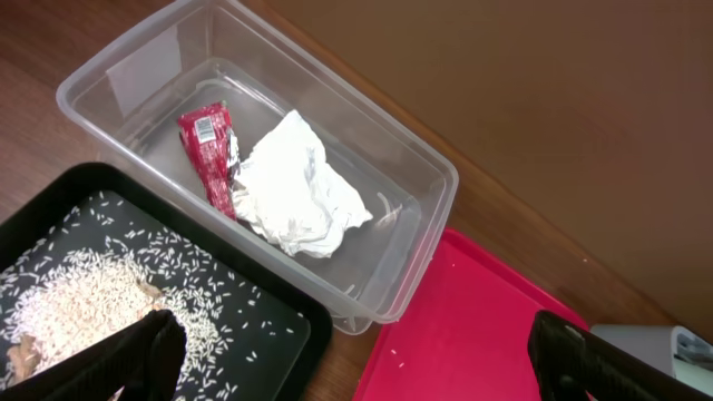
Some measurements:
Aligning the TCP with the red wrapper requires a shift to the left.
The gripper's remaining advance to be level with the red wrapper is three hundred one millimetres.
